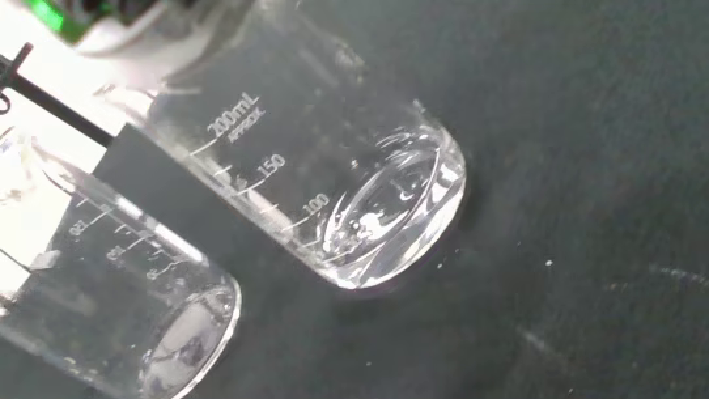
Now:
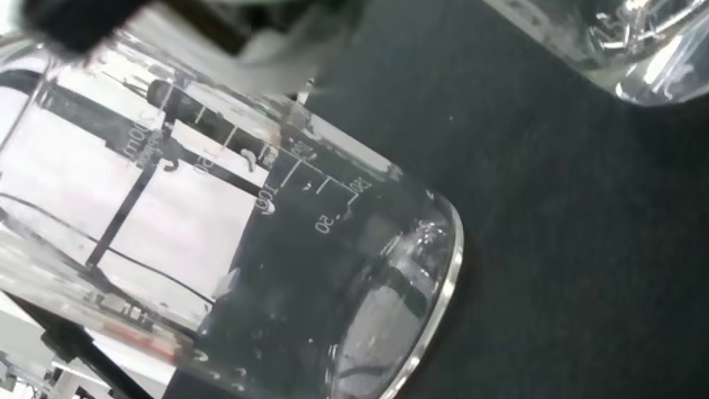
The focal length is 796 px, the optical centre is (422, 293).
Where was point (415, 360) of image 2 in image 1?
[201, 375]
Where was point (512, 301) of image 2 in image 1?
[259, 356]
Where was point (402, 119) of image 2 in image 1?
hidden
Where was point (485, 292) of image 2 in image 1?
[247, 345]
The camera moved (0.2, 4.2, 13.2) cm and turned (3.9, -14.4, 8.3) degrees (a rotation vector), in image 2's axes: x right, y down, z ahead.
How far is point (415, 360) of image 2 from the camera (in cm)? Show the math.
Same point in image 1: (201, 375)
Lens distortion: small
Without the rotation = (201, 375) rotated by (-3.9, 14.4, -8.3) degrees = (422, 443)
Disparity in y = 443 - 360 = 83 px
Pixels from centre = 443 - 293 = 150 px
Depth = (focal length * move down - pixels from centre * move ahead) / disparity = (796 * 4.2 - 150 * 13.2) / 83 = (3343.2 - 1980) / 83 = 1363.2 / 83 = 16.4 cm
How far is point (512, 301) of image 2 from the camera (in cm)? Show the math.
Same point in image 1: (259, 356)
Lens distortion: small
Without the rotation = (259, 356) rotated by (-3.9, 14.4, -8.3) degrees = (475, 418)
Disparity in y = 418 - 301 = 117 px
Pixels from centre = 418 - 293 = 125 px
Depth = (focal length * move down - pixels from centre * move ahead) / disparity = (796 * 4.2 - 125 * 13.2) / 117 = (3343.2 - 1650) / 117 = 1693.2 / 117 = 14.5 cm
